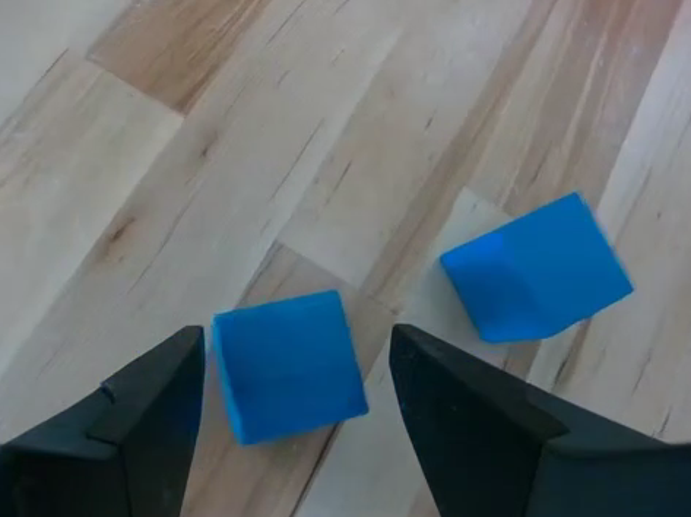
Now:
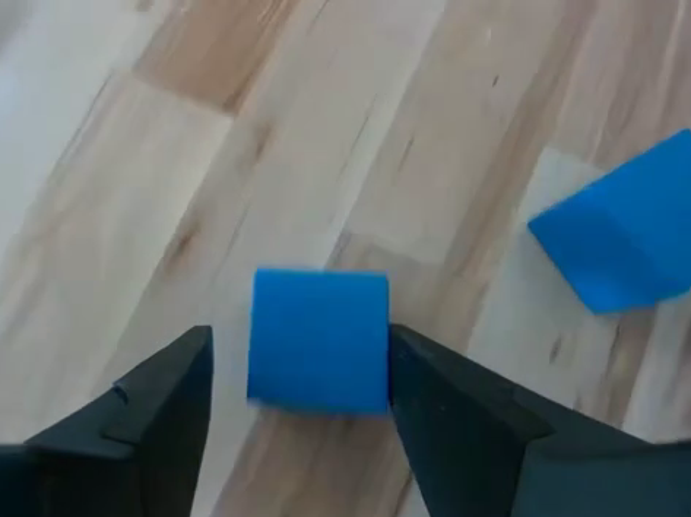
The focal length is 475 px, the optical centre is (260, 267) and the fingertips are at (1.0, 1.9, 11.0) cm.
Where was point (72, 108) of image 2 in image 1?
[17, 81]
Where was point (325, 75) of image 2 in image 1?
[276, 91]
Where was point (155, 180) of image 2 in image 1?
[97, 165]
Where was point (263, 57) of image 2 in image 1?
[218, 64]
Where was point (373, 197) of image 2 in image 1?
[307, 213]
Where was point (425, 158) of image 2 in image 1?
[359, 183]
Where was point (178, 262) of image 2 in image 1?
[112, 248]
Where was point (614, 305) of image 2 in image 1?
[506, 337]
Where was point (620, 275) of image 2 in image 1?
[511, 310]
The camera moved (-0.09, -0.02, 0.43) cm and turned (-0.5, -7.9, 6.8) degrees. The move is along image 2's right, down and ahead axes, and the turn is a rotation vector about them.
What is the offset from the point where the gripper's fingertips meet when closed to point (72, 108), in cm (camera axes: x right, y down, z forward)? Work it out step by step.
In image 1: (17, 81)
Lens distortion: small
Corrected for the turn = (17, 81) rotated by (0.5, 7.9, -6.8) degrees = (75, 112)
Shift in y = 112 - 108 = 4 px, too small to triangulate
Depth by eye ≈ 15.0 cm
Right of the camera = (x - centre x) · depth / focal length = (72 - 260) · 15.0 / 475 = -5.9 cm
Down from the camera = (y - centre y) · depth / focal length = (108 - 267) · 15.0 / 475 = -5.0 cm
From the fingertips = (right, down, depth) - fingertips = (-5.9, -5.0, 15.0) - (1.0, 1.9, 11.0) = (-6.9, -6.9, 4.0) cm
Between the fingers? no
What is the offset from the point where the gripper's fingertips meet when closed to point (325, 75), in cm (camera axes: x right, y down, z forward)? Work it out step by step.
In image 1: (276, 91)
Lens distortion: small
Corrected for the turn = (276, 91) rotated by (0.5, 7.9, -6.8) degrees = (321, 80)
Shift in y = 80 - 75 = 5 px, too small to triangulate
Depth by eye ≈ 14.8 cm
Right of the camera = (x - centre x) · depth / focal length = (325 - 260) · 14.8 / 475 = 2.0 cm
Down from the camera = (y - centre y) · depth / focal length = (75 - 267) · 14.8 / 475 = -6.0 cm
From the fingertips = (right, down, depth) - fingertips = (2.0, -6.0, 14.8) - (1.0, 1.9, 11.0) = (1.0, -7.9, 3.8) cm
Between the fingers? no
